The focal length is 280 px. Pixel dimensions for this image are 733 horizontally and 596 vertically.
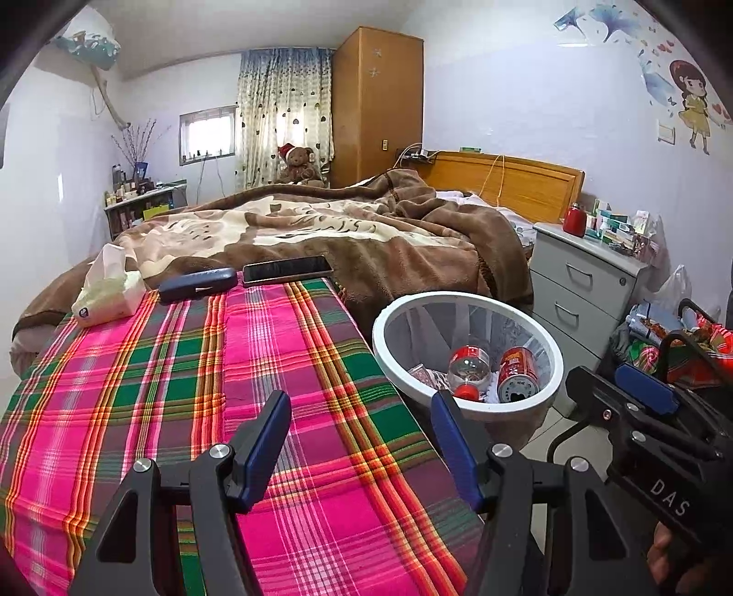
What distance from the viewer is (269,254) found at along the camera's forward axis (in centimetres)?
63.8

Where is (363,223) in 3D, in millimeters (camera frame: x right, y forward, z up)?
(0, 859, 313)

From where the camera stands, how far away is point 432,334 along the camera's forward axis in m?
0.43

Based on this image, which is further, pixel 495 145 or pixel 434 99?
pixel 434 99

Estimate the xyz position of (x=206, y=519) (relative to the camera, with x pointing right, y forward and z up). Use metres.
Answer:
(-0.036, 0.045, -0.045)

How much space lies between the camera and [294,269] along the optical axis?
1.550 feet

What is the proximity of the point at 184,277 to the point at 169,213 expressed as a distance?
148.5 centimetres

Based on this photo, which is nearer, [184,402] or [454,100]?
[184,402]

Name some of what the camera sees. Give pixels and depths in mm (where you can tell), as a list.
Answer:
- tissue pack (108, 294)
- plaid tablecloth (138, 376): 243 mm
- smartphone (287, 271): 467 mm
- dark blue glasses case (198, 284)

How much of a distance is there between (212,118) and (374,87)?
1533 millimetres

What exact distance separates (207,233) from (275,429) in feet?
3.64

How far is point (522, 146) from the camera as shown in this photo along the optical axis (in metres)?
1.09

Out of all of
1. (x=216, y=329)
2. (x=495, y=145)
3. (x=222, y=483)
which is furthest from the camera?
(x=495, y=145)

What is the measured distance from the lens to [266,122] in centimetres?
198.4

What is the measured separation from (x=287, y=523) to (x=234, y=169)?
2777mm

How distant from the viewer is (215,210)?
1.28 m

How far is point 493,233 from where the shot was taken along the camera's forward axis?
2.584 ft

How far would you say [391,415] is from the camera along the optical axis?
230 mm
